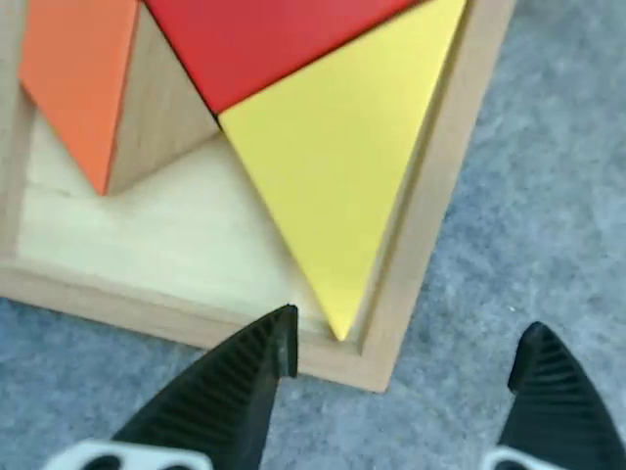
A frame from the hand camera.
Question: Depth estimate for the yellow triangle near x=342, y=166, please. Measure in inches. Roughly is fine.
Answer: Depth: 4 inches.

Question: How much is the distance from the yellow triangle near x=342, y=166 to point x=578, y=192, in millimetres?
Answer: Somewhere around 67 millimetres.

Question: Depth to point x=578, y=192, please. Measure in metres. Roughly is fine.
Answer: I'd estimate 0.12 metres.

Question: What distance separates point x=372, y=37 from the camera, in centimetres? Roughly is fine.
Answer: Approximately 11 centimetres.

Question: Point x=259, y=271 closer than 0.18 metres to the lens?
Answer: Yep

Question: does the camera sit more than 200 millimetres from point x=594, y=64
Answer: Nope

